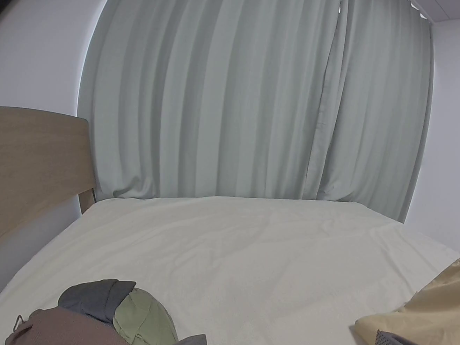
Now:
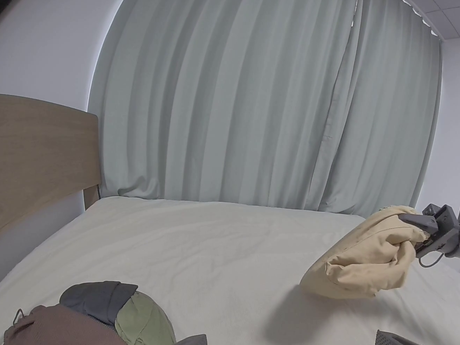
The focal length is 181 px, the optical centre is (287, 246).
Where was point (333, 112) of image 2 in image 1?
[325, 98]
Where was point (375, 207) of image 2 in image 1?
[375, 192]
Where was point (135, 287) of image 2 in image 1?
[133, 283]
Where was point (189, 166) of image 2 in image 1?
[182, 162]
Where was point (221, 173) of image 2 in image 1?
[215, 168]
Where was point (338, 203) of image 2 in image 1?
[336, 190]
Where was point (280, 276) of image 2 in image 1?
[281, 264]
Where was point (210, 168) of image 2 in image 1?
[204, 163]
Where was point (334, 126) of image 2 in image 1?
[327, 112]
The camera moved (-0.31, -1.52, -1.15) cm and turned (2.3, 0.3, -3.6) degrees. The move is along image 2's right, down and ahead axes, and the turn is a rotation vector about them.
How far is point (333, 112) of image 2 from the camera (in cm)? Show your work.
In image 1: (325, 98)
Lens distortion: too large to triangulate
Estimated depth ≈ 105.6 cm
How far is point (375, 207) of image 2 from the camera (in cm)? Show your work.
In image 1: (375, 192)
Lens distortion: too large to triangulate
Estimated depth ≈ 165.1 cm
